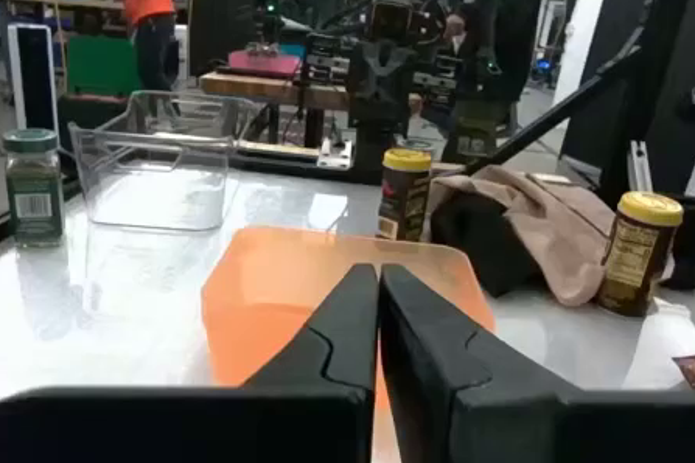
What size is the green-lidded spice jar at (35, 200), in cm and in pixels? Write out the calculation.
Physical span ~ 11.1 cm
Edges: (28, 130), (40, 246)
Span in pixels = sqrt((40 - 28)**2 + (246 - 130)**2) = 117 px
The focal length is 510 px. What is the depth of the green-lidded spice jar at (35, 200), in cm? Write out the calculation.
Distance = focal length * physical span / span in pixels = 510 * 11.1 / 117 = 48.4 cm
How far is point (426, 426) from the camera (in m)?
0.071
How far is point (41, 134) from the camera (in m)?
0.463
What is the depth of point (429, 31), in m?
0.575
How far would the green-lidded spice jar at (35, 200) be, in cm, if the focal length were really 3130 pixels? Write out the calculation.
Distance = focal length * physical span / span in pixels = 3130 * 11.1 / 117 = 296.9 cm
